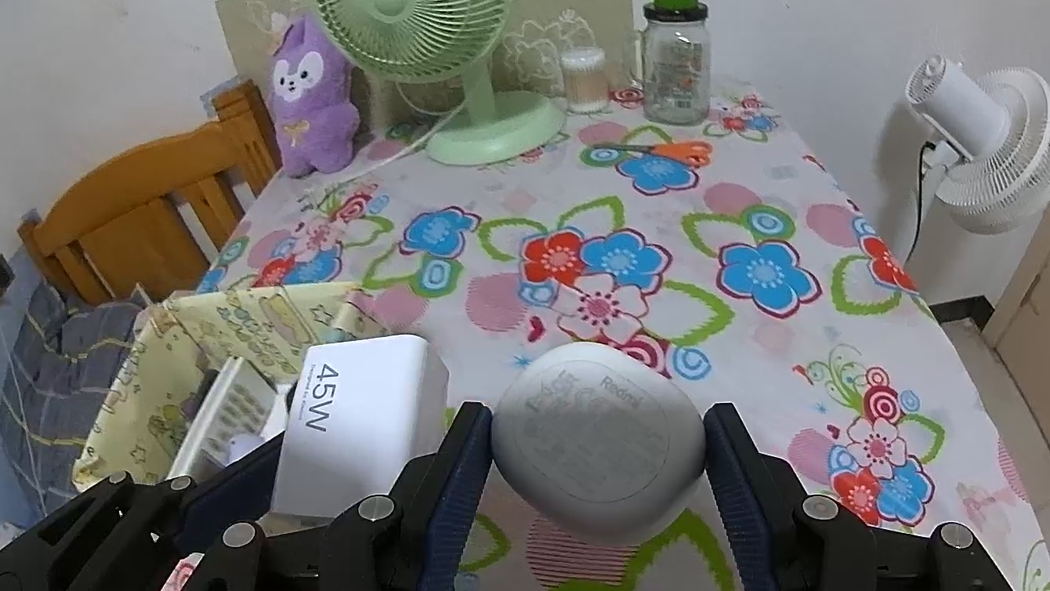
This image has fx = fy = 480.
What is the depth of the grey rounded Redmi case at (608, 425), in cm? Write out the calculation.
Actual size ≈ 4.3 cm
Edges: (536, 509), (655, 372)
Apparent size = √((655 - 536)² + (509 - 372)²) = 181 px
Distance from the camera = focal length × actual size / apparent size = 480 × 4.3 / 181 = 11.4 cm
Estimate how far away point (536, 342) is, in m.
0.329
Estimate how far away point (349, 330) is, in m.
0.225
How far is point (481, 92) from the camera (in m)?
0.523
